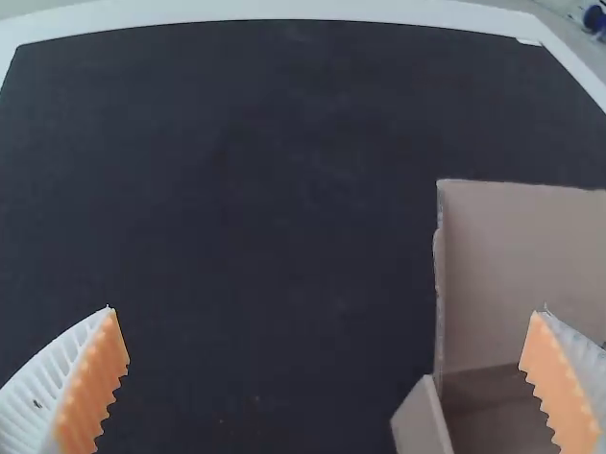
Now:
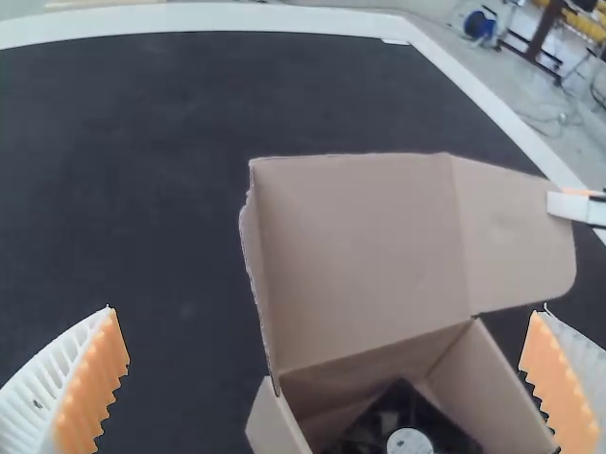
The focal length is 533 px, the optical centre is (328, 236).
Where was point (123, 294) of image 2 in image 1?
[280, 286]
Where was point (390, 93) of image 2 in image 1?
[527, 96]
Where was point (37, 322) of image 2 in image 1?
[190, 309]
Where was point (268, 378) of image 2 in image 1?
[427, 377]
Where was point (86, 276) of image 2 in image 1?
[242, 267]
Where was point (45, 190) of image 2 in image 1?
[196, 177]
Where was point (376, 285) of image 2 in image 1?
[526, 299]
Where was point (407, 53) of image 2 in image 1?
[540, 55]
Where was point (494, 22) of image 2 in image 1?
out of view
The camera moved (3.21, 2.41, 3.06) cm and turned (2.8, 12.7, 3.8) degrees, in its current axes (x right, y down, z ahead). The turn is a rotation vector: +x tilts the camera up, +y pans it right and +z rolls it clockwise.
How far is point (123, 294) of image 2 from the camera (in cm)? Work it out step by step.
In image 1: (280, 286)
Lens distortion: too large to triangulate
Estimated depth ~ 41.6 cm
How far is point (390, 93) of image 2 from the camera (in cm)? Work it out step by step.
In image 1: (527, 96)
Lens distortion: too large to triangulate
Estimated depth ~ 83.3 cm
